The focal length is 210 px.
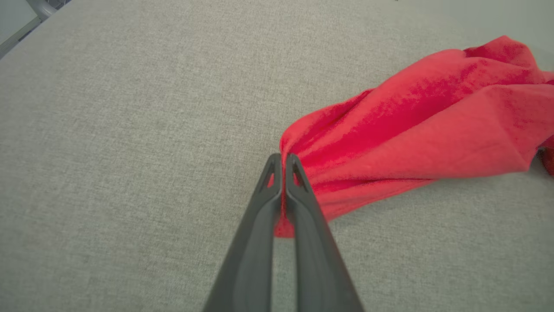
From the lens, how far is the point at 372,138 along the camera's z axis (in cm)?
15.9

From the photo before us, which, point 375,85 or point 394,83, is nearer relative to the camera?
point 394,83

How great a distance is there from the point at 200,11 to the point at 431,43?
284 mm

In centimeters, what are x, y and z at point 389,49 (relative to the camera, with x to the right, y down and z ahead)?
(13.0, -11.4, 23.8)

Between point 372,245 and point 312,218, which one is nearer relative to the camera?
point 312,218

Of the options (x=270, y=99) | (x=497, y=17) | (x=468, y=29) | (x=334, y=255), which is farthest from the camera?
(x=497, y=17)

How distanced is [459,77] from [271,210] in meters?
0.21

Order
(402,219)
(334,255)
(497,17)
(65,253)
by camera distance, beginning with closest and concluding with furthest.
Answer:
(334,255)
(65,253)
(402,219)
(497,17)

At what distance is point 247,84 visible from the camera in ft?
0.62

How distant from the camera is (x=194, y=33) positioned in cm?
21.5

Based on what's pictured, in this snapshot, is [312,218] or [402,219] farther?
[402,219]

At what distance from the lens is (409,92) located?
0.17 meters

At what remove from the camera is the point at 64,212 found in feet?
0.42

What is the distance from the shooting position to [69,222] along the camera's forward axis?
0.413 ft

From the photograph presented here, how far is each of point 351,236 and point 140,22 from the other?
0.937 feet

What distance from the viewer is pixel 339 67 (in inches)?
8.30

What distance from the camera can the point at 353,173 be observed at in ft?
0.45

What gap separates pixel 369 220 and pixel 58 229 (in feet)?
0.67

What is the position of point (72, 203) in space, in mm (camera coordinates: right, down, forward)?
(-132, 36, 131)

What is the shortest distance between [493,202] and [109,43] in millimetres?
373

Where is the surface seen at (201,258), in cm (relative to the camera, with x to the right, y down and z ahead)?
(-4.6, 6.7, 12.8)

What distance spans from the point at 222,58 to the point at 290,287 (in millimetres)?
195

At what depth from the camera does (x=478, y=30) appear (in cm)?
31.5
